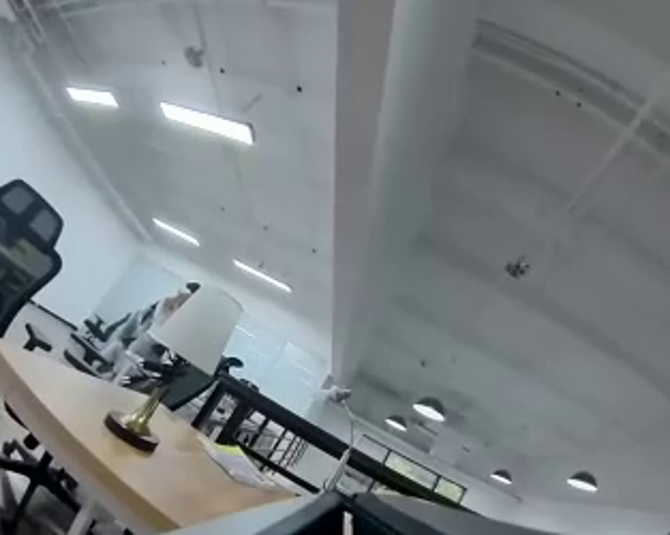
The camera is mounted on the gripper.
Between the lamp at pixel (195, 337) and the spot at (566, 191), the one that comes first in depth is the lamp at pixel (195, 337).
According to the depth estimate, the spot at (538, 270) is 3.23 m from the camera.
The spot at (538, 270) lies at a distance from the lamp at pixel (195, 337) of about 3.61 m.
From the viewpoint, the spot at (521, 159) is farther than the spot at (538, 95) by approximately 0.58 m.
